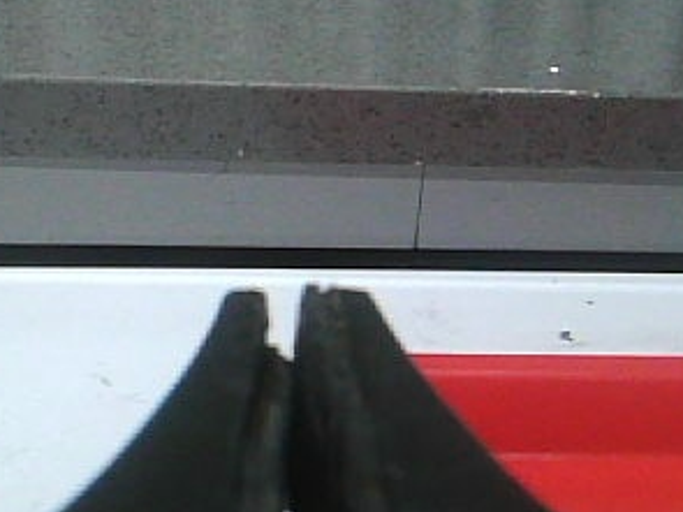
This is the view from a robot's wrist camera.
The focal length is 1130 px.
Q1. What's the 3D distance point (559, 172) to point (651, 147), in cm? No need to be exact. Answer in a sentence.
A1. The segment joining point (559, 172) and point (651, 147) has a length of 4 centimeters.

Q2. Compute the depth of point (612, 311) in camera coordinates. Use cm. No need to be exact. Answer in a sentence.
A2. The camera's distance to point (612, 311) comes out to 54 centimeters.

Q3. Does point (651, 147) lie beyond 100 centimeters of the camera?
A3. No

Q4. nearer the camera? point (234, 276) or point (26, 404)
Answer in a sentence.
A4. Measured from the camera, the closer of point (234, 276) and point (26, 404) is point (26, 404).

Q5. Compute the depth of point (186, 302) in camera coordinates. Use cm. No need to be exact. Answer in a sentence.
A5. Judging by eye, point (186, 302) is 52 centimeters from the camera.

